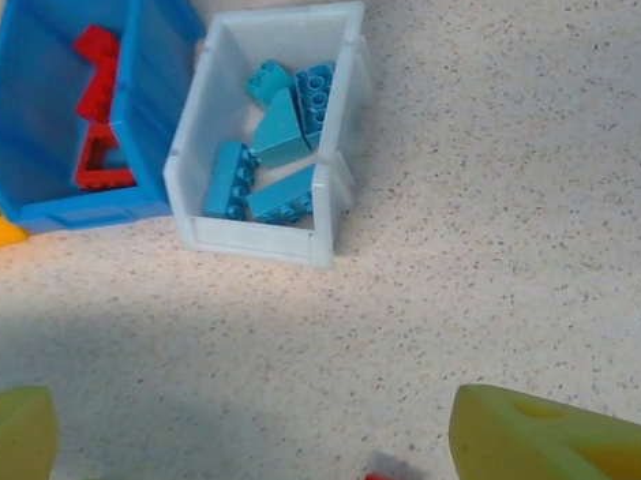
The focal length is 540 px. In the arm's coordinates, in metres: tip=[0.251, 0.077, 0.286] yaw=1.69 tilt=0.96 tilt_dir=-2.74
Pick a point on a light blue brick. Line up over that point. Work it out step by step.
Light blue brick: at (278, 142)
Where the gripper would land: (421, 446)
Error right in the picture ~ -0.070 m
Error up in the picture ~ 0.213 m
Picture right, in the arm's axes = (cos(yaw), sin(yaw)) = (cos(1.69), sin(1.69)) = (-0.119, 0.993)
Picture up, in the arm's axes = (-sin(yaw), cos(yaw)) = (-0.993, -0.119)
Move = error right * picture right + error up * picture up = -0.070 * (-0.119, 0.993) + 0.213 * (-0.993, -0.119) = (-0.203, -0.095) m
Target = tip + move = (0.251, 0.077) + (-0.203, -0.095) = (0.048, -0.018) m
Length of the move = sqrt((-0.203)**2 + (-0.095)**2) = 0.224 m
Lined up before moving (within 0.02 m)? 0.224 >= 0.02, so no
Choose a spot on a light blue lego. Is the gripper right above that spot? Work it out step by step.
Light blue lego: at (236, 162)
Where the gripper would land: (421, 446)
Error right in the picture ~ -0.105 m
Error up in the picture ~ 0.203 m
Picture right, in the arm's axes = (cos(yaw), sin(yaw)) = (cos(1.69), sin(1.69)) = (-0.119, 0.993)
Picture up, in the arm's axes = (-sin(yaw), cos(yaw)) = (-0.993, -0.119)
Move = error right * picture right + error up * picture up = -0.105 * (-0.119, 0.993) + 0.203 * (-0.993, -0.119) = (-0.189, -0.128) m
Target = tip + move = (0.251, 0.077) + (-0.189, -0.128) = (0.062, -0.051) m
Length of the move = sqrt((-0.189)**2 + (-0.128)**2) = 0.228 m
Lined up (within 0.02 m)? 0.228 >= 0.02, so no
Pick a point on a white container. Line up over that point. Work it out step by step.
White container: at (300, 37)
Where the gripper would land: (421, 446)
Error right in the picture ~ -0.041 m
Error up in the picture ~ 0.286 m
Picture right, in the arm's axes = (cos(yaw), sin(yaw)) = (cos(1.69), sin(1.69)) = (-0.119, 0.993)
Picture up, in the arm's axes = (-sin(yaw), cos(yaw)) = (-0.993, -0.119)
Move = error right * picture right + error up * picture up = -0.041 * (-0.119, 0.993) + 0.286 * (-0.993, -0.119) = (-0.279, -0.075) m
Target = tip + move = (0.251, 0.077) + (-0.279, -0.075) = (-0.028, 0.002) m
Length of the move = sqrt((-0.279)**2 + (-0.075)**2) = 0.289 m
Lined up before moving (within 0.02 m)? 0.289 >= 0.02, so no
